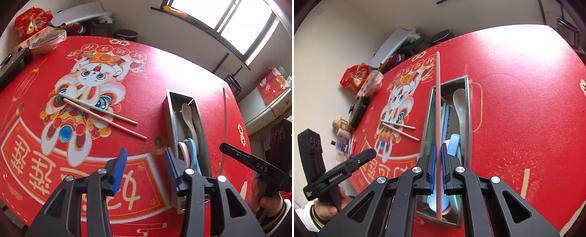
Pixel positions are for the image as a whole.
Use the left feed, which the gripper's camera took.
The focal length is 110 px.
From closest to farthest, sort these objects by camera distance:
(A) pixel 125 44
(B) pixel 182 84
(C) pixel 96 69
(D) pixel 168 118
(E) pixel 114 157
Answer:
(E) pixel 114 157
(D) pixel 168 118
(C) pixel 96 69
(B) pixel 182 84
(A) pixel 125 44

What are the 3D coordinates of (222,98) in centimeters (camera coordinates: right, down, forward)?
(38.4, -11.4, 45.1)

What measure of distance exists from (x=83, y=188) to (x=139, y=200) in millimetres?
160

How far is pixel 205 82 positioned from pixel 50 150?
0.618 m

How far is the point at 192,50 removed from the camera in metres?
1.041

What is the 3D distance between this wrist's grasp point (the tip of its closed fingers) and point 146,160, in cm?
10.4

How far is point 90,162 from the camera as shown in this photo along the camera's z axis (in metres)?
0.189

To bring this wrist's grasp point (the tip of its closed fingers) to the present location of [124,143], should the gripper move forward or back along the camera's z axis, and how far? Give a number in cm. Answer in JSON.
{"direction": "forward", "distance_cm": 9.6}

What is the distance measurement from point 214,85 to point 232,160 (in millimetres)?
382

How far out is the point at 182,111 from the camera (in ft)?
0.962

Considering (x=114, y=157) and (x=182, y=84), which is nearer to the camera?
(x=114, y=157)

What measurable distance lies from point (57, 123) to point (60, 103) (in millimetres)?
57

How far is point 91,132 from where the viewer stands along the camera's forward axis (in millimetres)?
218

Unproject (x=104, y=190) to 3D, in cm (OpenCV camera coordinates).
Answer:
(-2.9, 4.9, 6.5)

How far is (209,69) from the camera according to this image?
1.211 meters

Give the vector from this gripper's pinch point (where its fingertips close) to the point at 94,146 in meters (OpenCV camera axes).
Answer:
(-0.100, 0.016, 0.075)

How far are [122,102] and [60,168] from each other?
0.700ft

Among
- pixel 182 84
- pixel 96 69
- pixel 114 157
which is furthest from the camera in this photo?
pixel 182 84

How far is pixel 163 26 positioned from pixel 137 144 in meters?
1.208

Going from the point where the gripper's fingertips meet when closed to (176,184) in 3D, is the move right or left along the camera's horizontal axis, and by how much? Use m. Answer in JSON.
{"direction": "right", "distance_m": 0.022}

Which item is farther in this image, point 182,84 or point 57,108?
point 182,84

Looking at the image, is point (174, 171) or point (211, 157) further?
point (211, 157)

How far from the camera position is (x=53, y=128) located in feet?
0.625

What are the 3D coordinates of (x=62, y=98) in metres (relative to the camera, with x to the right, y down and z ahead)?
(-0.212, -0.059, 0.230)

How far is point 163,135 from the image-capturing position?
10.32 inches

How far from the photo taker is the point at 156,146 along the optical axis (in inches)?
9.62

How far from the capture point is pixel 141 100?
0.293m
